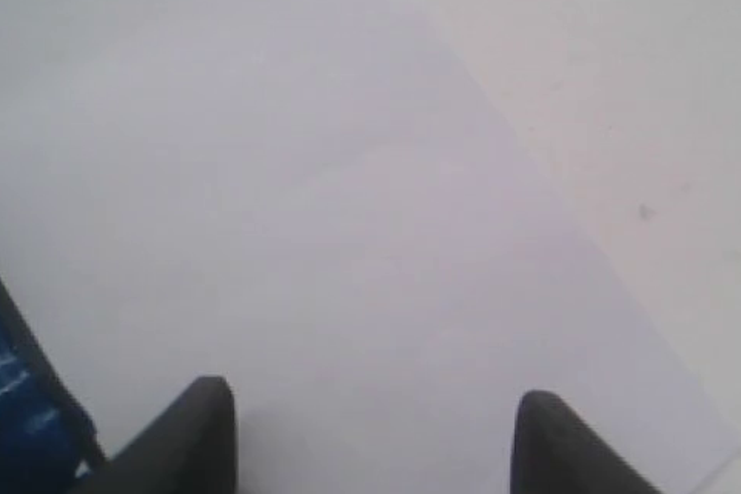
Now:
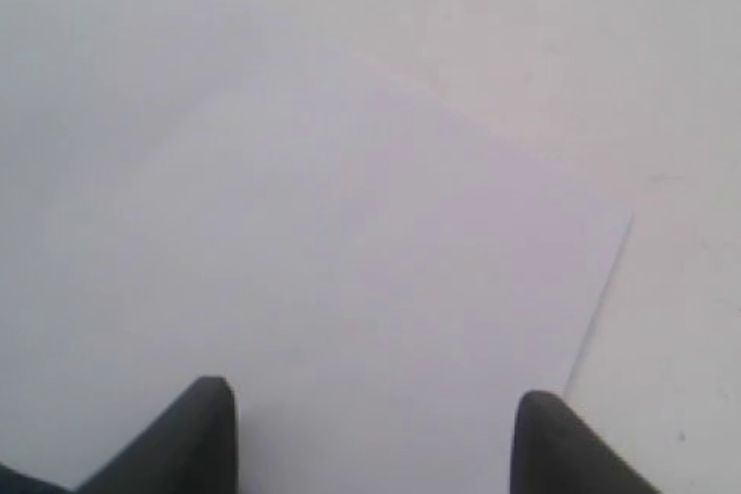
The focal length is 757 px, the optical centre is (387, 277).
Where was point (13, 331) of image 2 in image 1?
[46, 338]
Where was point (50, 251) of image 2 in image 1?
[83, 259]
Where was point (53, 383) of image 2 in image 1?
[85, 390]
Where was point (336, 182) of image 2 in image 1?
[364, 191]
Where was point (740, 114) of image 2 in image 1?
out of view
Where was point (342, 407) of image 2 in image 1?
[370, 416]
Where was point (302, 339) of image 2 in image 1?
[330, 348]
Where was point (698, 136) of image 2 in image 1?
[728, 146]
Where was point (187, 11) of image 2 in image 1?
[217, 22]
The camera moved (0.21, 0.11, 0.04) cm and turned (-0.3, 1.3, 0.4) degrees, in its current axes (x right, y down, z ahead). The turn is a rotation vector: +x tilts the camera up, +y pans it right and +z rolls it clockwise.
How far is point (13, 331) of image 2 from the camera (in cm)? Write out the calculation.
Same point in image 1: (46, 338)
Lens distortion: small
Corrected for the turn = (46, 338) rotated by (0.3, -1.3, -0.4) degrees = (26, 337)
Disparity in x = 26 − 13 = 13 px
Pixels from centre = 26 − 387 = -361 px
Depth = (focal length × move right − pixels from centre × move ahead) ÷ disparity = (757 × 0.21 − (-361) × 0.04) ÷ 13 = (158.97 − (-14.44)) ÷ 13 = 173.41 ÷ 13 = 13.3 cm
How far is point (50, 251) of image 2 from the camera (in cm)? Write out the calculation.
Same point in image 1: (83, 259)
Lens distortion: small
Corrected for the turn = (83, 259) rotated by (0.3, -1.3, -0.4) degrees = (63, 257)
Disparity in x = 63 − 50 = 13 px
Pixels from centre = 63 − 387 = -324 px
Depth = (focal length × move right − pixels from centre × move ahead) ÷ disparity = (757 × 0.21 − (-324) × 0.04) ÷ 13 = (158.97 − (-12.96)) ÷ 13 = 171.93 ÷ 13 = 13.2 cm
